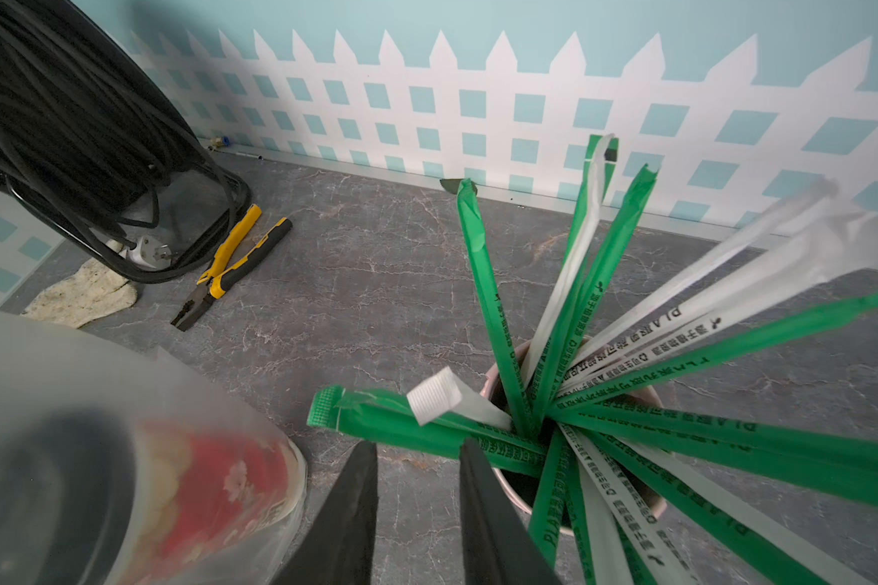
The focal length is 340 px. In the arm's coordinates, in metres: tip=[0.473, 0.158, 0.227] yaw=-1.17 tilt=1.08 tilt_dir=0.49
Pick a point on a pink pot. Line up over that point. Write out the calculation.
Pink pot: at (654, 496)
Going straight down, the gripper lands at: (465, 505)
Offset right in the image ≈ 0.095 m
Offset up in the image ≈ -0.002 m
Image right, in the arm's axes = (cos(yaw), sin(yaw)) = (cos(-1.17), sin(-1.17)) = (0.390, -0.921)
Image up, in the arm's axes = (-sin(yaw), cos(yaw)) = (0.921, 0.390)
Move = offset right · image right + offset up · image up = 0.095 · (0.390, -0.921) + (-0.002) · (0.921, 0.390) = (0.035, -0.088) m
Goal = tip + move = (0.473, 0.158) + (0.035, -0.088) = (0.508, 0.070) m
Length of the move = √(0.035² + (-0.088)²) = 0.095 m
Lined up before the move (within 0.02 m)? 0.095 ≥ 0.02, so no
